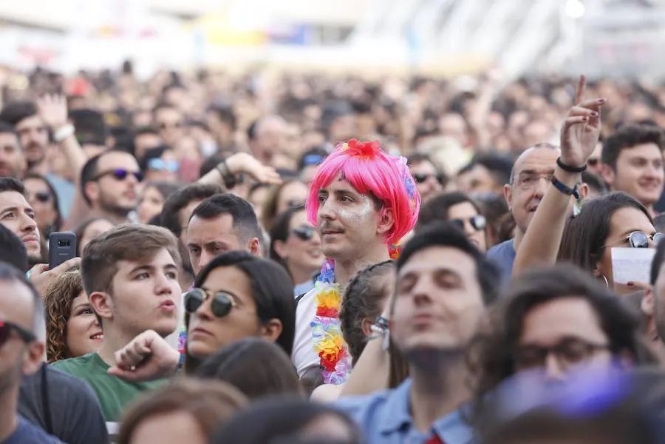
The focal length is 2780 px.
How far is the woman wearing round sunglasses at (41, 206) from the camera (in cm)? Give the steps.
Edge pixels: (33, 173), (55, 231)
Real size ≈ 37.9 cm
Size in pixels = sqrt((55 - 33)^2 + (231 - 173)^2) = 62 px
Depth = focal length * real size / size in pixels = 2780 * 37.9 / 62 = 1699.4 cm
